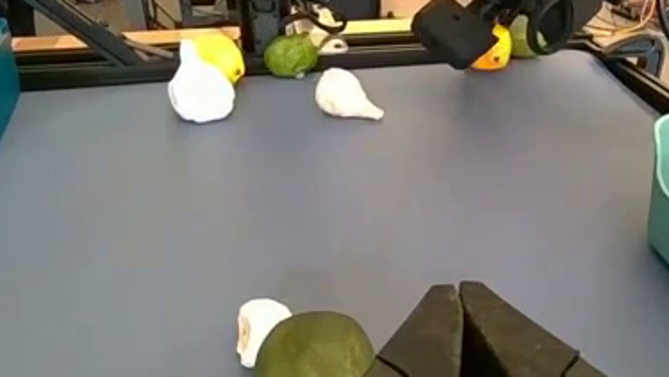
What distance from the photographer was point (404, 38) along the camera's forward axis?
0.676 meters

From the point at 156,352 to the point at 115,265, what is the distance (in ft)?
0.275

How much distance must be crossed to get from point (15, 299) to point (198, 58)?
28.0cm

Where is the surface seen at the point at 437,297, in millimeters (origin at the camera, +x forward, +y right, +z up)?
(96, 18, -18)

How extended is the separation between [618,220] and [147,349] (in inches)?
12.15

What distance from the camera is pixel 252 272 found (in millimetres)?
354

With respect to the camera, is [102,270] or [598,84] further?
[598,84]

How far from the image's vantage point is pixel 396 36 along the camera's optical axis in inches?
26.54

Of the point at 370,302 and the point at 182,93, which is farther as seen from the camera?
the point at 182,93

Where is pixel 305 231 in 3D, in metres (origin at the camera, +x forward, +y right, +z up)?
(0.387, -0.018, -0.029)

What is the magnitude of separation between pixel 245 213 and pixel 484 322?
1.093ft

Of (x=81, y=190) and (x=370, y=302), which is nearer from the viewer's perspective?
(x=370, y=302)

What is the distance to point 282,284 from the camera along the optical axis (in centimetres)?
34.3

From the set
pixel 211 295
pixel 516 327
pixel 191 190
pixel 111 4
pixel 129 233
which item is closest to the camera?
pixel 516 327

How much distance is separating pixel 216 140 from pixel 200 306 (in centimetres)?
20.3

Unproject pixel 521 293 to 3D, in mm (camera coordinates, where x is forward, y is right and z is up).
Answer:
(326, 110, -61)

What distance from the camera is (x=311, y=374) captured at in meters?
0.229

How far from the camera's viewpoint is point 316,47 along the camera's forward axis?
24.28 inches

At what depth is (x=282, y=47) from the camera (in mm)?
597

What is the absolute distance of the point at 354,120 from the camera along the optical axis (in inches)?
20.70

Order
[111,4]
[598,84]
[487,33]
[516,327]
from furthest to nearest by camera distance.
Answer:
1. [111,4]
2. [598,84]
3. [487,33]
4. [516,327]

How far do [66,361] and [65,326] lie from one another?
0.027m

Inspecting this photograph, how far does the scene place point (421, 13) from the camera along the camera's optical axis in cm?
49.2
